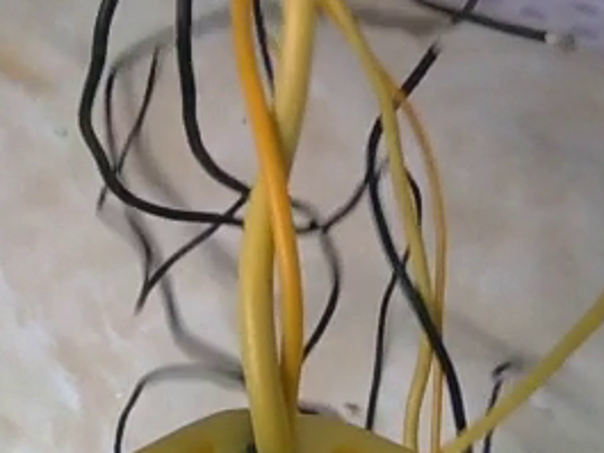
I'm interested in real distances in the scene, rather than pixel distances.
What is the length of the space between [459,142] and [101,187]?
0.120 metres

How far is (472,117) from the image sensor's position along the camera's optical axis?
0.904ft

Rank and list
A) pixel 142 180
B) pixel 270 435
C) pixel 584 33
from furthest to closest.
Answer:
pixel 142 180
pixel 584 33
pixel 270 435

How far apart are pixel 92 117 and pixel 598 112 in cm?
16.8

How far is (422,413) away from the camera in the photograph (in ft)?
0.850

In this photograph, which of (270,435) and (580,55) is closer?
(270,435)

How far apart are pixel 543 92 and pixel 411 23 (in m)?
0.048

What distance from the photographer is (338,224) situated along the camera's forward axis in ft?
0.913

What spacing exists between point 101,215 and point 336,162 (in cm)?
8.2

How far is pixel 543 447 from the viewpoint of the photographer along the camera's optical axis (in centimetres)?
24.9

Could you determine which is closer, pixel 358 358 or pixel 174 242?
pixel 358 358

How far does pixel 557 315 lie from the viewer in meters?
0.256

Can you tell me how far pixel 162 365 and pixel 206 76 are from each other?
97 millimetres

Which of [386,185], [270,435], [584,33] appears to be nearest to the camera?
[270,435]

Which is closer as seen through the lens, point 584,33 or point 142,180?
point 584,33

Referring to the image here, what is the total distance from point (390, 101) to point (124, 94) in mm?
96

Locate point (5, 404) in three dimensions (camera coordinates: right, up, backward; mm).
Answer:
(-95, -57, -293)

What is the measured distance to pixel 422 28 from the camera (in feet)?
0.941

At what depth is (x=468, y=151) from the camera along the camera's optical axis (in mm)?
274

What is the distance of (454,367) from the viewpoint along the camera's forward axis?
10.20 inches

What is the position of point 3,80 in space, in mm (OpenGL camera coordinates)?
(-111, 54, -326)

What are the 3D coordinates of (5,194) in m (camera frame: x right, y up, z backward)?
(-0.104, 0.011, -0.313)

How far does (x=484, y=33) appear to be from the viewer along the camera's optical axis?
0.923 feet
